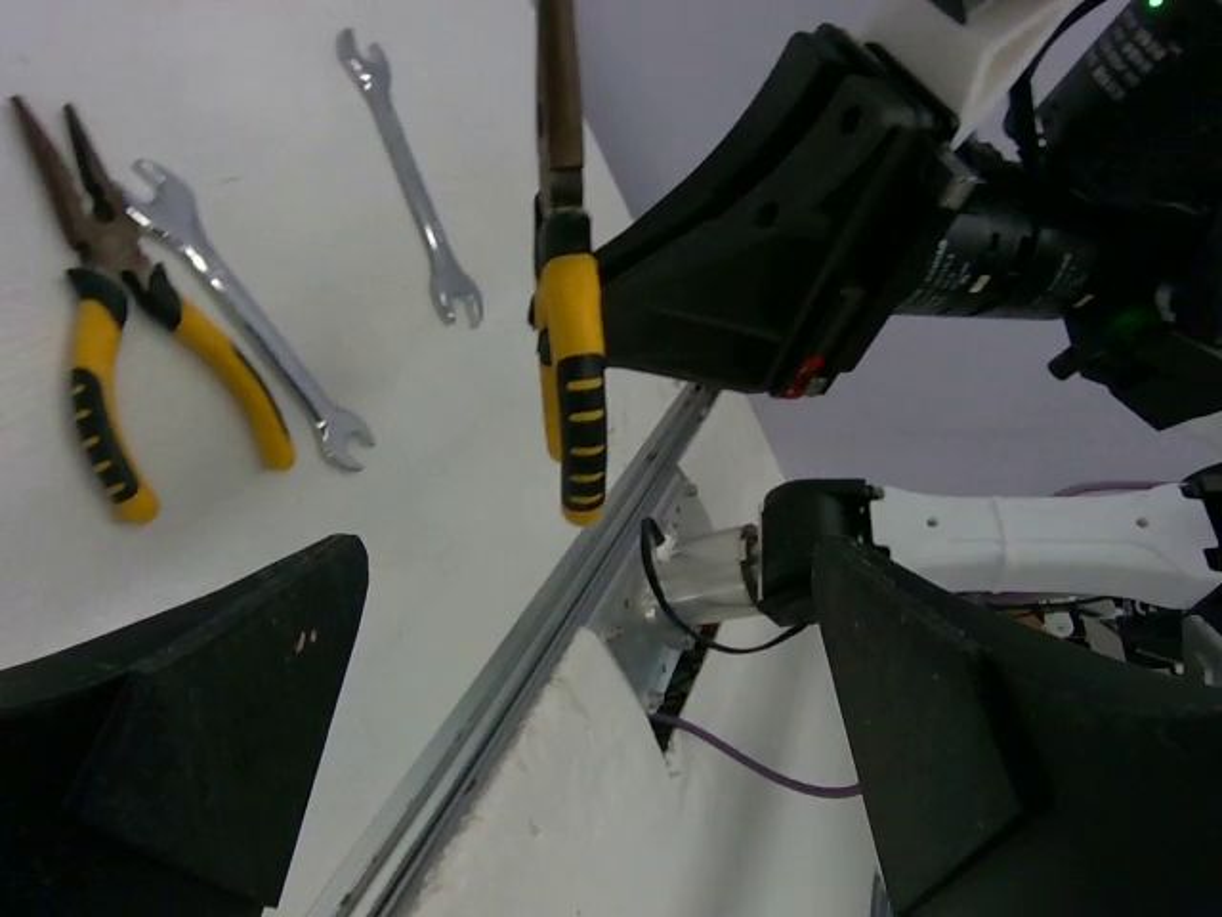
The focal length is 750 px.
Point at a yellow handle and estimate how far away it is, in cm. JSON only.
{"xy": [566, 306], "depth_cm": 20.0}
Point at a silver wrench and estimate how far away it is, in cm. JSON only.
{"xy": [167, 214], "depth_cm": 31.2}
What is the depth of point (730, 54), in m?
0.64
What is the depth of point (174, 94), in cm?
33.0
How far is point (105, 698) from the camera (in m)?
0.07
